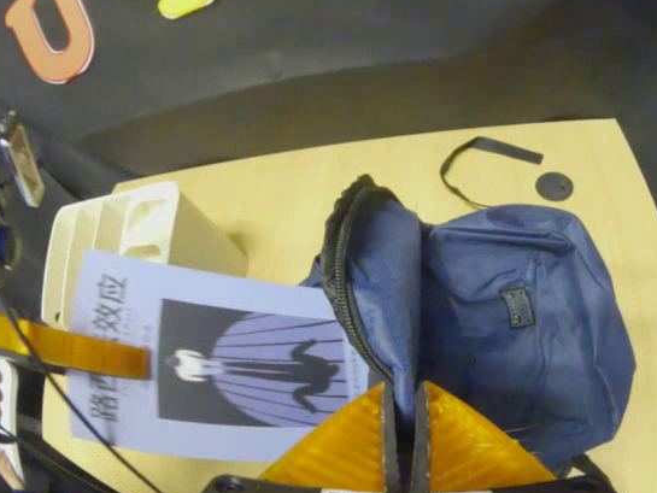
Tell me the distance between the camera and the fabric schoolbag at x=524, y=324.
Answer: The fabric schoolbag at x=524, y=324 has a depth from the camera of 36.1 cm.
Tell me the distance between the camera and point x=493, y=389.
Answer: Point x=493, y=389 has a depth from the camera of 33.6 cm.
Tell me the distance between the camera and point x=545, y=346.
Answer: Point x=545, y=346 has a depth from the camera of 33.9 cm.
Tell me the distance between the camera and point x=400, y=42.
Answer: Point x=400, y=42 has a depth from the camera of 43.6 cm.
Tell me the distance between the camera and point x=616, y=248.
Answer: Point x=616, y=248 has a depth from the camera of 38.6 cm.
